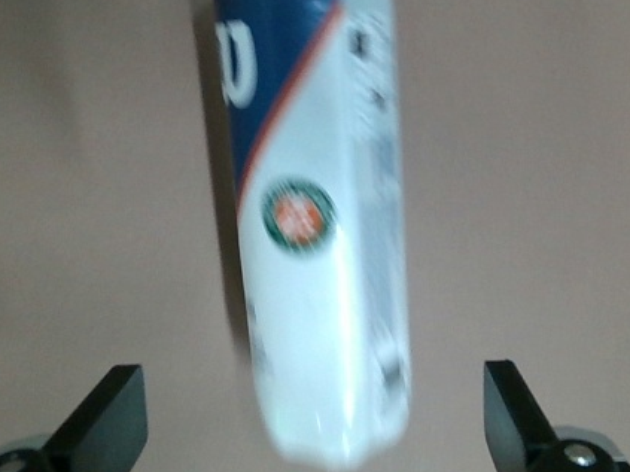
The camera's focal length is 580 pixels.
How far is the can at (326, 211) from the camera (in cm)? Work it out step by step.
Actual span ≈ 7.2 cm
Edge pixels: (237, 220), (403, 205)
Apparent span = √((403 − 237)² + (220 − 205)²) = 167 px
Depth = focal length × actual span ÷ apparent span = 580 × 7.2 ÷ 167 = 25.0 cm
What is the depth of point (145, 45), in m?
0.261
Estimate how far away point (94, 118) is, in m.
0.262
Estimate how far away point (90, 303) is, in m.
0.277
